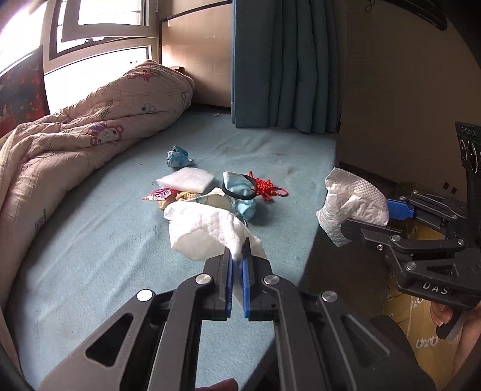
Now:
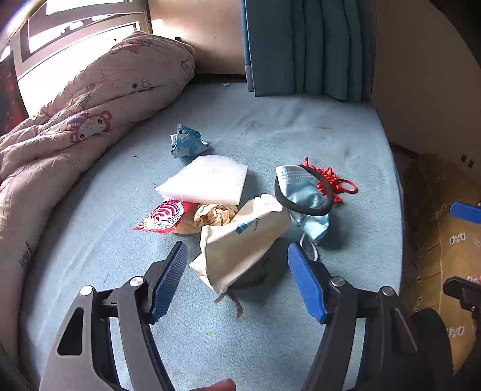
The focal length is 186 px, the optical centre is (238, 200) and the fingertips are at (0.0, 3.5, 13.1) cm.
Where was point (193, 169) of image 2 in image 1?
[179, 173]
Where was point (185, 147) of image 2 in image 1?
[176, 161]
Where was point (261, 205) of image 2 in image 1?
[212, 193]
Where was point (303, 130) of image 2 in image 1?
[262, 155]
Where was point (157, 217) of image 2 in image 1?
[155, 195]
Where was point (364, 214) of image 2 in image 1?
[288, 209]
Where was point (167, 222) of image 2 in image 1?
[160, 197]
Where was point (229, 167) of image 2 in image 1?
[201, 176]
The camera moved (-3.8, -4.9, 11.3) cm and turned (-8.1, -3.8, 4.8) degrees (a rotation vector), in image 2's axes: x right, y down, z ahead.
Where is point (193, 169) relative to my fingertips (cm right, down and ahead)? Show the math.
In image 1: (179, 173)
Lens distortion: small
With the camera's turn undone = (179, 173) rotated by (8.1, 3.8, -4.8) degrees = (188, 151)
Disparity in y = 151 − 169 = -18 px
Pixels from centre = 151 − 200 = -49 px
Depth = (focal length × move down − pixels from centre × move ahead) / disparity = (186 × (-4.9) − (-49) × 11.3) / (-18) = (-911.4 − (-553.7)) / (-18) = -357.7 / (-18) = 19.9 cm
Right of the camera ≈ -4.9 cm
Down from the camera ≈ -3.5 cm
From the fingertips = (right, down, depth) − fingertips = (-4.9, -3.5, 19.9) − (0.0, 3.5, 13.1) = (-4.9, -7.0, 6.8) cm
Between the fingers? no
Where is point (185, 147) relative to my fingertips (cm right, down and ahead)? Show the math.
In image 1: (176, 161)
Lens distortion: small
With the camera's turn undone = (176, 161) rotated by (8.1, 3.8, -4.8) degrees = (183, 139)
Disparity in y = 139 − 147 = -8 px, too small to triangulate
Depth ≈ 24.2 cm
Right of the camera ≈ -7.4 cm
Down from the camera ≈ -7.3 cm
From the fingertips = (right, down, depth) − fingertips = (-7.4, -7.3, 24.2) − (0.0, 3.5, 13.1) = (-7.4, -10.8, 11.1) cm
Between the fingers? no
